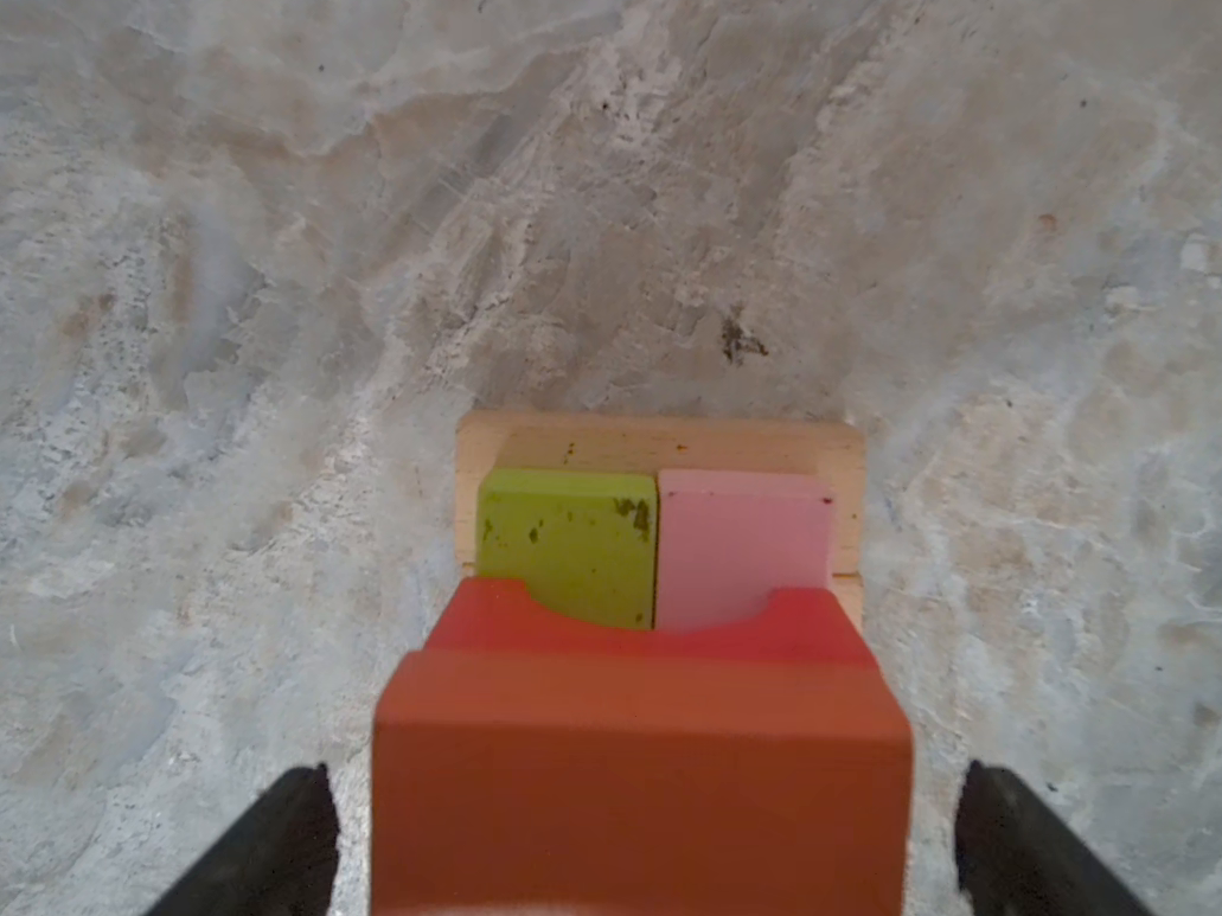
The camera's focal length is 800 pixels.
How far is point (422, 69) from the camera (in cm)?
15.1
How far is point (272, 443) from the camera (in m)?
0.157
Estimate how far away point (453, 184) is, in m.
0.153
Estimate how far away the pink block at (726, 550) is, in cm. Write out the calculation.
Actual span: about 2.8 cm
Edge pixels: (659, 549), (831, 552)
Span in pixels = sqrt((831 - 659)^2 + (552 - 549)^2) = 172 px
Depth = focal length * actual span / span in pixels = 800 * 2.8 / 172 = 13.0 cm
